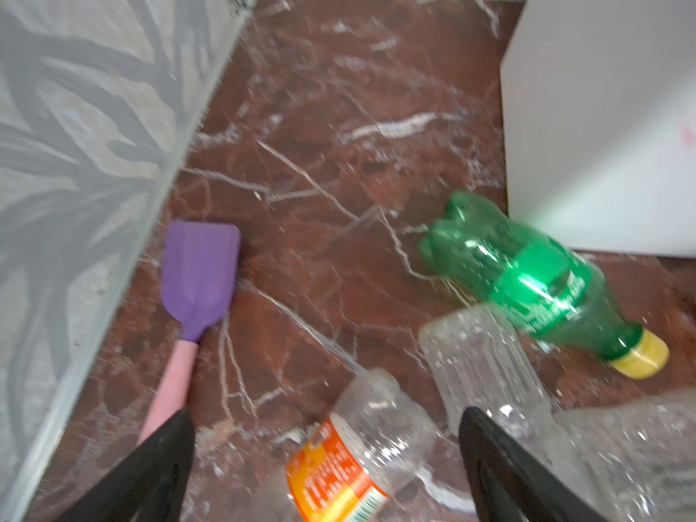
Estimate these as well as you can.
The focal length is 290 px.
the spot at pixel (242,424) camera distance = 23.3 centimeters
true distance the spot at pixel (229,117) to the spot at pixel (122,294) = 21.1 centimeters
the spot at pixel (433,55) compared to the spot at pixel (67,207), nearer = the spot at pixel (67,207)
